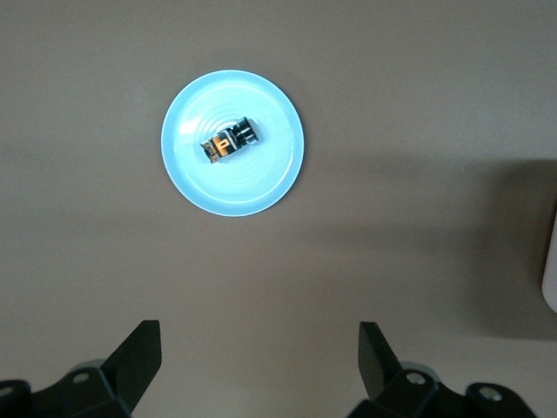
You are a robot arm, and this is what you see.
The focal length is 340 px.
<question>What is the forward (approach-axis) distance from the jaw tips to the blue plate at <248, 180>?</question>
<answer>The blue plate at <248, 180>: 29.7 cm.</answer>
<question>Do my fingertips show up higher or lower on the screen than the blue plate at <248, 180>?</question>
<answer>The fingertips are lower in the shot.</answer>
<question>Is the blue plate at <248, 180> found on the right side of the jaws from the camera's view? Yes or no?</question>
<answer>No.</answer>
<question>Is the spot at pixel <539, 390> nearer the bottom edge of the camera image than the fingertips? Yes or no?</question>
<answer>Yes.</answer>
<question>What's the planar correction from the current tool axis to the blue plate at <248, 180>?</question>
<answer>You'd move 3.4 cm left and 7.9 cm up.</answer>
